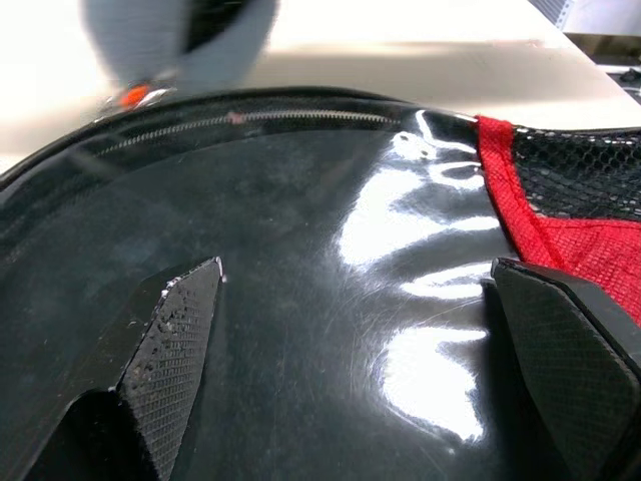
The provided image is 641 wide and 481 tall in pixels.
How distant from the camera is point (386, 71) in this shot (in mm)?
182

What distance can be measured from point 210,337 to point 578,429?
0.245 feet

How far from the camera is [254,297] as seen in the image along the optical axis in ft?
0.336

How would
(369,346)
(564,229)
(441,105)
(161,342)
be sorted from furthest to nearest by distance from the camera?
(441,105) > (564,229) > (369,346) > (161,342)

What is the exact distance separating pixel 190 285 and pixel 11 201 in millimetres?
68

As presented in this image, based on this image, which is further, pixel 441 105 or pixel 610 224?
pixel 441 105

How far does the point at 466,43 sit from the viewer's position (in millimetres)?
212

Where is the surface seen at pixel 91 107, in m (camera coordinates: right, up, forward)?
(-0.085, 0.051, 0.146)

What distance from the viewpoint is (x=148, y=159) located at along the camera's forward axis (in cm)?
13.0

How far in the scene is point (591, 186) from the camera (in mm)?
127

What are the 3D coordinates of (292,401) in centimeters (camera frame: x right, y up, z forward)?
(-0.6, -3.5, 8.7)

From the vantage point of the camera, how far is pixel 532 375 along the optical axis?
7.8 cm

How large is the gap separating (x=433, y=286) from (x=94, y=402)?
8.1cm

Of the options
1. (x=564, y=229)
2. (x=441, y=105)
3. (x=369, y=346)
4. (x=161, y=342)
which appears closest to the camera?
(x=161, y=342)

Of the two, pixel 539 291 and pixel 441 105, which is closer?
pixel 539 291

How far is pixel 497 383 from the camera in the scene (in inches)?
3.55

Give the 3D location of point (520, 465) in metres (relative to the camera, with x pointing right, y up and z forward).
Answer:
(0.041, -0.046, 0.080)

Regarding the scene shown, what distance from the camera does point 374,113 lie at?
0.450 ft

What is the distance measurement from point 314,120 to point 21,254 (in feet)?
0.320

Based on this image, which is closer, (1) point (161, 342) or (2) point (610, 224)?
(1) point (161, 342)

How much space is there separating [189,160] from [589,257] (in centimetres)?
12.4

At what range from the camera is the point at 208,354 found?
90mm

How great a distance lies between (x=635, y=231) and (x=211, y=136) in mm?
136
